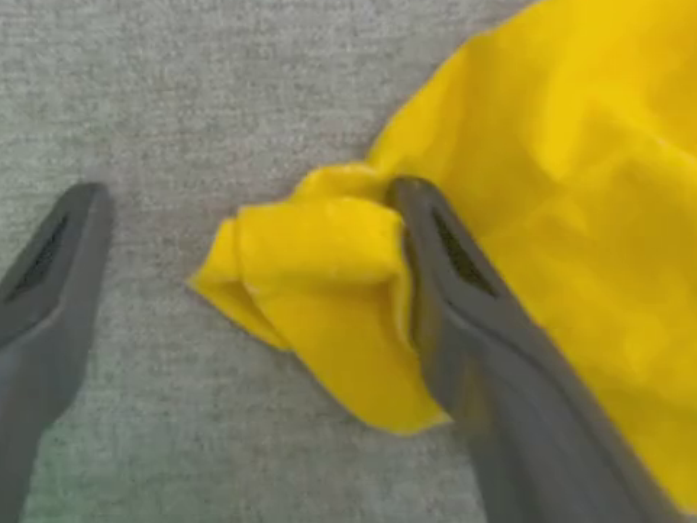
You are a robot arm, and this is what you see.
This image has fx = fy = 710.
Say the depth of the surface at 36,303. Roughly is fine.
0.08 m.

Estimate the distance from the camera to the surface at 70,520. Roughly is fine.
0.09 m.

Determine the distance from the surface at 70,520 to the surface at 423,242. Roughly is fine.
0.06 m.

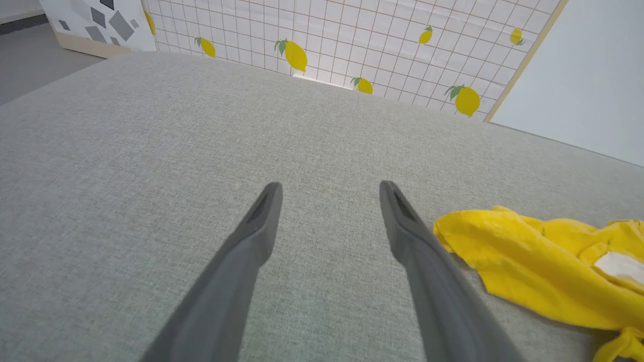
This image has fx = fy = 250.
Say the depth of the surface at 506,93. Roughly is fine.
0.74 m.

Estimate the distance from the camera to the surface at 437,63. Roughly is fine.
0.74 m.

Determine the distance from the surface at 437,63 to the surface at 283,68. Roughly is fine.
0.50 m.

